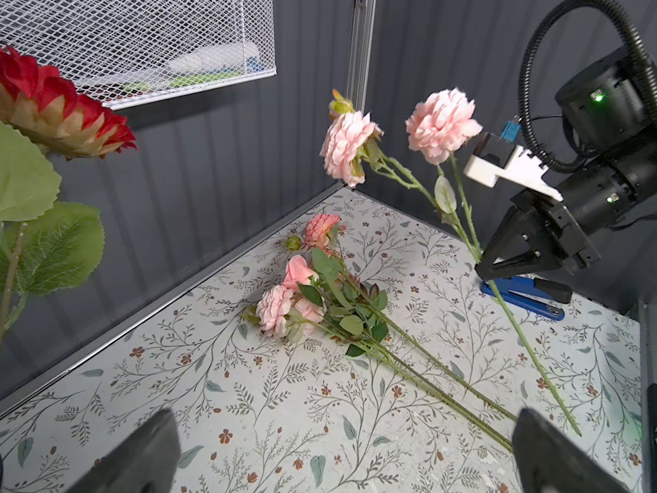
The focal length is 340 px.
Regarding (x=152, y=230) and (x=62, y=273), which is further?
(x=152, y=230)

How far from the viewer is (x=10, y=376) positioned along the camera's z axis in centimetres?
49.5

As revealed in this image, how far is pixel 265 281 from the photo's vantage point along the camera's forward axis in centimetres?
66.7

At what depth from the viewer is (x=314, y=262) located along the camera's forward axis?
58.4cm

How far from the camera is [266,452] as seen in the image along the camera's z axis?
17.70 inches

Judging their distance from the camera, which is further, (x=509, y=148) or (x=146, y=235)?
(x=146, y=235)

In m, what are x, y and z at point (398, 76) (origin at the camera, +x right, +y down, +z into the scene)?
(0.166, -0.374, 0.781)

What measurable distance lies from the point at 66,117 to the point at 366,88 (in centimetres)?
74.8

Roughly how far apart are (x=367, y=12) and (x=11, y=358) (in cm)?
84.6

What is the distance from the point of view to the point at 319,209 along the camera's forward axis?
0.855 metres

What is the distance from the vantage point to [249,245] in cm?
75.6

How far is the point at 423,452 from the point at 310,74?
0.670 meters

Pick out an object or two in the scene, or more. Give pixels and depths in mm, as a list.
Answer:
- pink flower (442,125): 333 mm

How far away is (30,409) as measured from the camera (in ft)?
1.558

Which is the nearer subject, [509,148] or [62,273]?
[62,273]

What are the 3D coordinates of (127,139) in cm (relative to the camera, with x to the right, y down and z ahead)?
(-14.6, -7.4, 25.5)

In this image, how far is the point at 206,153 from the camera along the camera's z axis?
0.597 metres

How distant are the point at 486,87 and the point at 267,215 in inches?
21.19
